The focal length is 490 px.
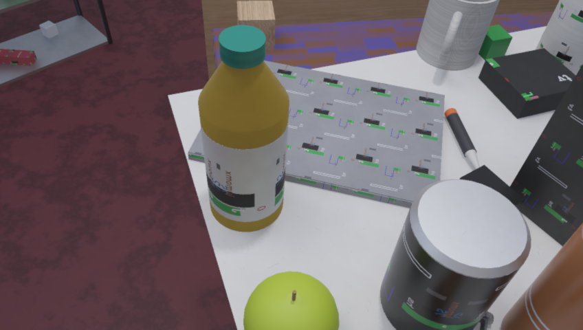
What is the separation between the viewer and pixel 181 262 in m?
1.354

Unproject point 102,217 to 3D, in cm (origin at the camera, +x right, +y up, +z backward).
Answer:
(-55.4, -15.4, -144.1)

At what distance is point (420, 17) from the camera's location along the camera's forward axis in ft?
3.345

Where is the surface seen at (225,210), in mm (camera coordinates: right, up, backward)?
(-54, -37, -403)

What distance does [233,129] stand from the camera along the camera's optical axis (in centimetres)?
33.2

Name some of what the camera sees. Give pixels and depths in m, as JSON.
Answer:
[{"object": "can", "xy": [453, 257], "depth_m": 0.284}, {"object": "mug", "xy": [467, 36], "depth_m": 0.553}, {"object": "cube", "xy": [258, 18], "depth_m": 0.568}]

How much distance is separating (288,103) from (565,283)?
20.8 cm

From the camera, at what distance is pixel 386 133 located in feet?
1.631

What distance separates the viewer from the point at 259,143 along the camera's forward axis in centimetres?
34.3

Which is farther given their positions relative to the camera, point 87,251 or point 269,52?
point 87,251

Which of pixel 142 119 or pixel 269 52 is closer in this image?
pixel 269 52

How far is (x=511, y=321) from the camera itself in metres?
0.351

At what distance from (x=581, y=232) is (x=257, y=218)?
9.14 inches

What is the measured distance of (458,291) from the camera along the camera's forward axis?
295mm

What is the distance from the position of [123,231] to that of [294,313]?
3.963 feet

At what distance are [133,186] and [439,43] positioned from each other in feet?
3.864

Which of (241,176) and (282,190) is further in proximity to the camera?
(282,190)

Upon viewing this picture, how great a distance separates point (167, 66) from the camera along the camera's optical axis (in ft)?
6.342
